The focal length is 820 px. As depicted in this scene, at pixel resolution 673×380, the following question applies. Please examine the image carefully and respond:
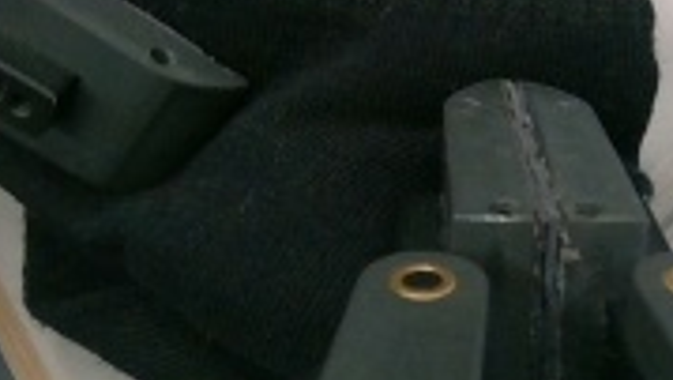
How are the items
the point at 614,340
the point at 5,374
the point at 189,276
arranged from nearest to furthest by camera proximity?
the point at 614,340 < the point at 189,276 < the point at 5,374

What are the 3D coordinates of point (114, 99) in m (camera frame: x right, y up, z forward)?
(-0.023, 0.010, 0.088)

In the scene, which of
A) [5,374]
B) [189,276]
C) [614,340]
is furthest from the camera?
[5,374]

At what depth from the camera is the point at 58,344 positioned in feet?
0.48

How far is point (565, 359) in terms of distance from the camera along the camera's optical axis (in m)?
0.08

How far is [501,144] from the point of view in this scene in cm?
8.5

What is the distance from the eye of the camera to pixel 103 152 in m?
0.09

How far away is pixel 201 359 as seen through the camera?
10.4 cm

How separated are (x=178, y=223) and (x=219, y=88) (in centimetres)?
1.6

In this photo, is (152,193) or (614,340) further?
(152,193)

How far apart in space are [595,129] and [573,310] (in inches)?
0.88

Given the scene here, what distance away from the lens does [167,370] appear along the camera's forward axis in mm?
107

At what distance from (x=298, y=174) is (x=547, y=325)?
0.03 meters

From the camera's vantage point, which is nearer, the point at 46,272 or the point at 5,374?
the point at 46,272

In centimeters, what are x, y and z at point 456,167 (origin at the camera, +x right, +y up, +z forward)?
(1.2, 0.2, 8.1)

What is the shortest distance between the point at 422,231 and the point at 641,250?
0.02 m

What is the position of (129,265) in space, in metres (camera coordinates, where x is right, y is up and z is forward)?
(-0.023, -0.008, 0.097)

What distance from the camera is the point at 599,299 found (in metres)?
0.07

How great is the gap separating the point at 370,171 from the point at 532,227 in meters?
0.03

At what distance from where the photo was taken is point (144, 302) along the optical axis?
0.342 ft

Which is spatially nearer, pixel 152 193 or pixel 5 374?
pixel 152 193

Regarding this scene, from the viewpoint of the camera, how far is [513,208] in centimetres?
7.5
